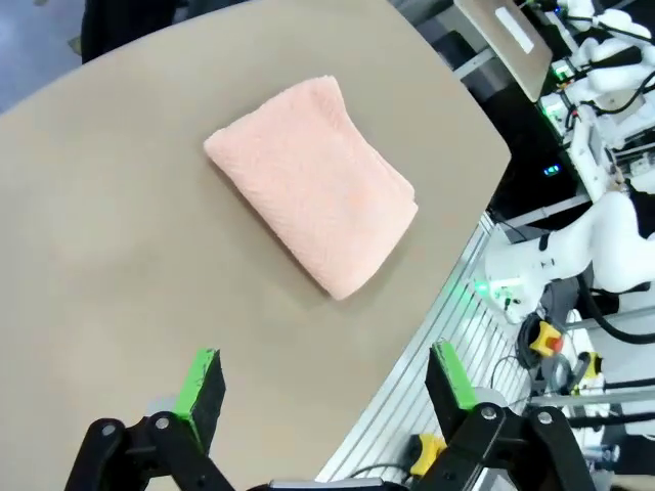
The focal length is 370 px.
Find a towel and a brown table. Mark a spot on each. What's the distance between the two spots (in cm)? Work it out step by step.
Towel: pixel (312, 179), depth ~ 44.7 cm
Brown table: pixel (103, 257), depth ~ 34.6 cm
Difference in the image plane ~ 23.8 cm
Depth difference = 44.7 - 34.6 = 10.1 cm
Total distance = sqrt(difference in the image plane**2 + depth difference**2) = sqrt(23.8**2 + 10.1**2) = 25.9 cm
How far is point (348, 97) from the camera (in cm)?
59.6
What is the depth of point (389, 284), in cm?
53.6
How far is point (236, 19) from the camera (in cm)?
52.1
